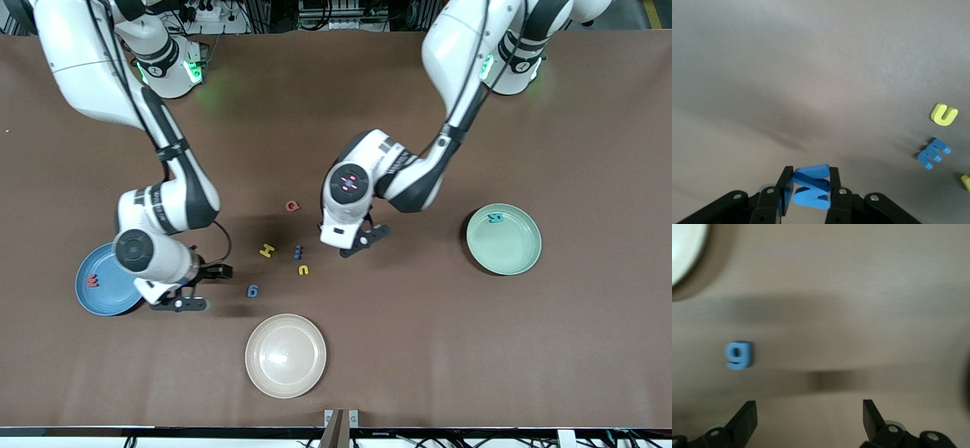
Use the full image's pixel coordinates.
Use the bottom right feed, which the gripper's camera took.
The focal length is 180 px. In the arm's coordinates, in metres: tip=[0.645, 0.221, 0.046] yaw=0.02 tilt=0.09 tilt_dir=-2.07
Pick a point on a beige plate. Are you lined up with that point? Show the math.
Beige plate: at (683, 247)
Going straight down, the gripper lands at: (814, 378)
Error right in the picture ≈ -0.126 m
Error up in the picture ≈ 0.144 m
Picture right, in the arm's axes = (cos(yaw), sin(yaw)) = (cos(0.02), sin(0.02)) = (1.000, 0.020)
Picture up, in the arm's axes = (-sin(yaw), cos(yaw)) = (-0.020, 1.000)
Move = error right · picture right + error up · picture up = -0.126 · (1.000, 0.020) + 0.144 · (-0.020, 1.000) = (-0.129, 0.141) m
New position = tip + move = (0.645, 0.221) + (-0.129, 0.141) = (0.516, 0.362) m
Distance to move = √((-0.129)² + 0.141²) = 0.191 m
Lined up (within 0.02 m)? 0.191 ≥ 0.02, so no
